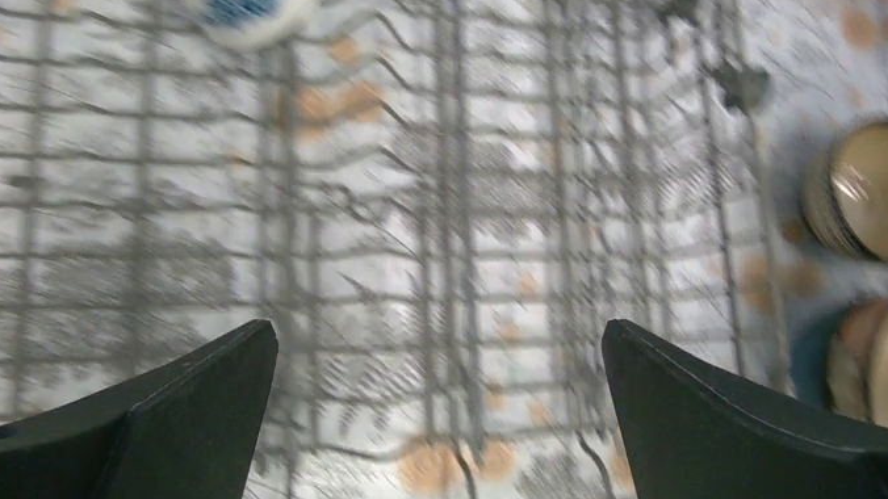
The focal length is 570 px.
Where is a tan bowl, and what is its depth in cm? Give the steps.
Pixel: (875, 183)
Endpoints: (876, 122), (876, 259)
Size in pixels = 259 - 122 = 137 px
Actual size ~ 10.2 cm
Depth = focal length * actual size / size in pixels = 570 * 10.2 / 137 = 42.4 cm
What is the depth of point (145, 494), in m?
0.084
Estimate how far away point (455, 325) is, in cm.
37.1
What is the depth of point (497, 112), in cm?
40.1
